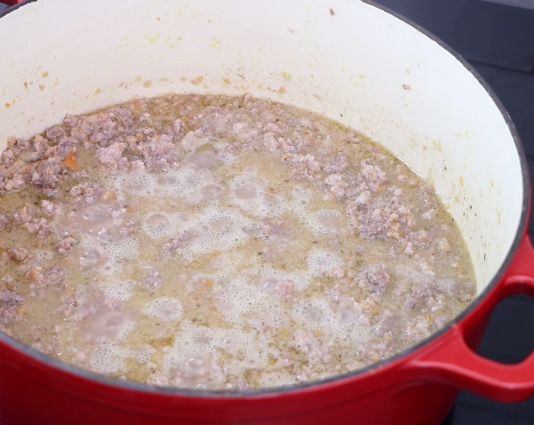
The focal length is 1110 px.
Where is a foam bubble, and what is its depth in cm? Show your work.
Location: (164, 309)
Opposite edges: (145, 307), (182, 310)
Size in pixels = √((182 - 145)² + (310 - 307)²) = 37 px
Physical size ≈ 1.8 cm
Distance = focal length · physical size / size in pixels = 1110 · 1.8 / 37 = 54.0 cm
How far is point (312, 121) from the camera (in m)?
0.633
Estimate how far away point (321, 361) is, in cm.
51.3
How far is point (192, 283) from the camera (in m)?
0.547
